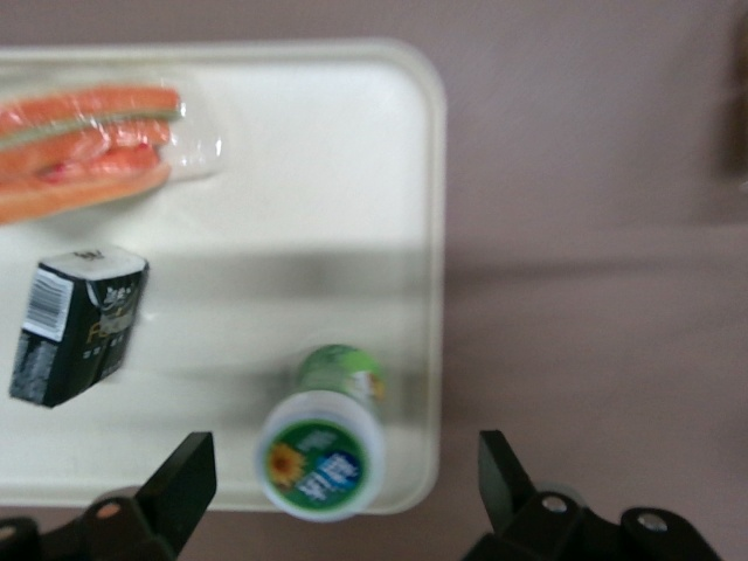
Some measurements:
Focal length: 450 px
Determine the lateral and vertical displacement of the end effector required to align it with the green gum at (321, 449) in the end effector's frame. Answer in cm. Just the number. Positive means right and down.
-1.5, 2.3

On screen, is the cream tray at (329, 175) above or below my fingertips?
above

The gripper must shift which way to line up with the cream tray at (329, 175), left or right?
left

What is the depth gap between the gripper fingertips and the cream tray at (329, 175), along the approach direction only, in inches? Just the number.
4.0

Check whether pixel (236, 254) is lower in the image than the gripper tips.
no

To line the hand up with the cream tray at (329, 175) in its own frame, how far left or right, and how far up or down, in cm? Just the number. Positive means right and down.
-1.8, -9.8

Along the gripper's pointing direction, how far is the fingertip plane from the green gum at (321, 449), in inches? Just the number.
1.3

